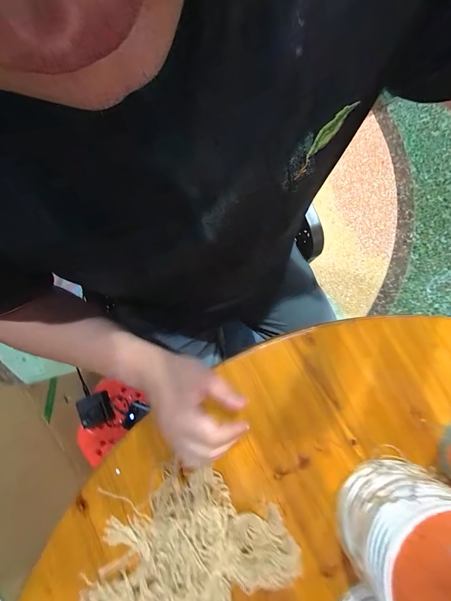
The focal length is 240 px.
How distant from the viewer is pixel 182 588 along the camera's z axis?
0.325 m

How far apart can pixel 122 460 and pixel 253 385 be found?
0.238 metres

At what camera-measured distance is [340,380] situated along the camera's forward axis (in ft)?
1.288

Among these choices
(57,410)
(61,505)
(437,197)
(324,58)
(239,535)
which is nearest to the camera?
(324,58)

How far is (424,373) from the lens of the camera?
0.393 m

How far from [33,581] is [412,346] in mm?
684

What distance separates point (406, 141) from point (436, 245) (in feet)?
1.959

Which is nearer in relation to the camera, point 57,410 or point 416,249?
point 57,410

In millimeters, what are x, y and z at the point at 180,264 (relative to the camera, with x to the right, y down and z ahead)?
(-71, -58, 381)

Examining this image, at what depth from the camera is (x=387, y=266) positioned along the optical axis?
1.196m

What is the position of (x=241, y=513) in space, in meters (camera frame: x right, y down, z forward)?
(0.025, 0.321, 0.359)

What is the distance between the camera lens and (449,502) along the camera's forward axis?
27.4 centimetres

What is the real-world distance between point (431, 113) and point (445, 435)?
1733 millimetres

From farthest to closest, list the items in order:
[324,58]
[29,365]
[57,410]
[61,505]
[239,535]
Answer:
[29,365] > [57,410] > [61,505] > [239,535] > [324,58]

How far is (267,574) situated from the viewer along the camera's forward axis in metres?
0.338

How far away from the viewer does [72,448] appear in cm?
68.6

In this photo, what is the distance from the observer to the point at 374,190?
1.247m

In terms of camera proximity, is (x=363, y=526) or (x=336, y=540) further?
(x=336, y=540)

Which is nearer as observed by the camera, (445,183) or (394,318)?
(394,318)

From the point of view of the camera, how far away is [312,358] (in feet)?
1.298

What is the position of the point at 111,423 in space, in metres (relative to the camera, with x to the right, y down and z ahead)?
(-0.308, 0.334, 0.645)

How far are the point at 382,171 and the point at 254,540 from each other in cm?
158.8

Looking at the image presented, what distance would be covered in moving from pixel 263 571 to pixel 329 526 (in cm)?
11.4
